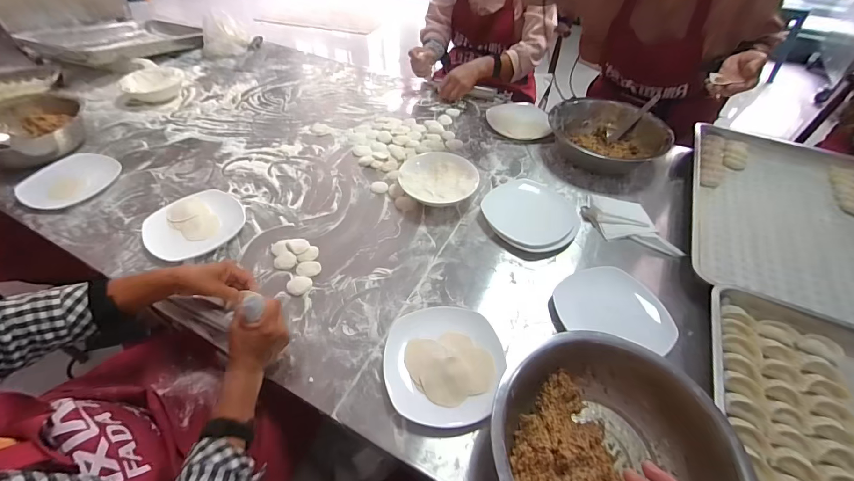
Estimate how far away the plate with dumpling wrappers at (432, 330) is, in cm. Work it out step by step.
Endpoints: (382, 367), (506, 367)
Physical size ~ 19.3 cm
Size in pixels = 506 - 382 = 124 px
Focal length ~ 360 px
Distance = focal length * physical size / size in pixels = 360 * 19.3 / 124 = 56.0 cm
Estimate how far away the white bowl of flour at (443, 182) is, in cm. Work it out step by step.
Endpoints: (397, 179), (480, 179)
Physical size ~ 18.7 cm
Size in pixels = 480 - 397 = 83 px
Distance = focal length * physical size / size in pixels = 360 * 18.7 / 83 = 81.1 cm
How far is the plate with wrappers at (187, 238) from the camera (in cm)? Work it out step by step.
Endpoints: (144, 247), (243, 205)
Physical size ~ 22.1 cm
Size in pixels = sqrt((243 - 144)**2 + (247 - 205)**2) = 108 px
Distance = focal length * physical size / size in pixels = 360 * 22.1 / 108 = 73.7 cm
